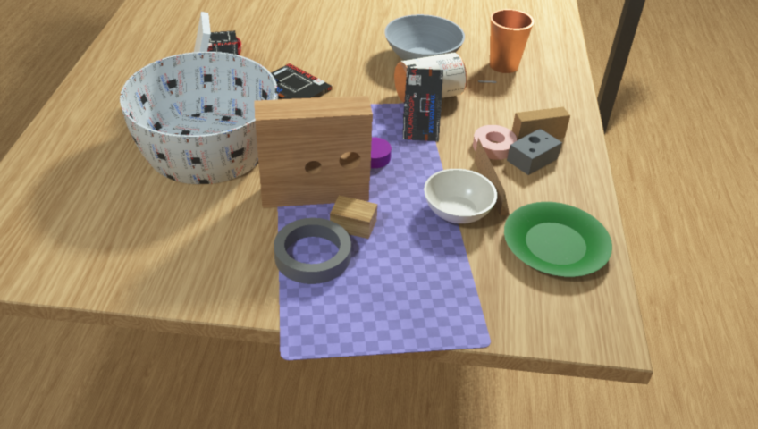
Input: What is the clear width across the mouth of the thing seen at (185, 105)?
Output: 22.6 centimeters
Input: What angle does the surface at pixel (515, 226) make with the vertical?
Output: 72 degrees
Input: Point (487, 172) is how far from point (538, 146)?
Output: 10.6 centimeters
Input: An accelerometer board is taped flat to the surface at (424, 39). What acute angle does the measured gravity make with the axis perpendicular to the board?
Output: 48 degrees
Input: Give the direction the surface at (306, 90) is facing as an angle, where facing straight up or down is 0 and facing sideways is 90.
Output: 0 degrees
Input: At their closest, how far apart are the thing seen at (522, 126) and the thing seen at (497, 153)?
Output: 0.6 centimeters
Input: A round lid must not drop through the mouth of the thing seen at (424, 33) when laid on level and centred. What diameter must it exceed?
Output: 14.3 centimeters
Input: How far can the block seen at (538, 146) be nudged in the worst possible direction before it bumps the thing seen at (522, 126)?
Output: 0.7 centimeters
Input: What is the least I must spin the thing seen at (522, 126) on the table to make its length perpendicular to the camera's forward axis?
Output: 15 degrees
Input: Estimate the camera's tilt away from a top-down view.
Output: 48 degrees
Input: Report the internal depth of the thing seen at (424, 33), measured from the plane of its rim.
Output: 5.0 centimeters
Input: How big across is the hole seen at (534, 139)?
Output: 1.9 centimeters
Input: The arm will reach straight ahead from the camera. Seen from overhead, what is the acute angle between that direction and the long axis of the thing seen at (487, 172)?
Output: 14 degrees
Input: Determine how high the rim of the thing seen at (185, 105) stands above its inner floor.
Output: 10.2 centimeters
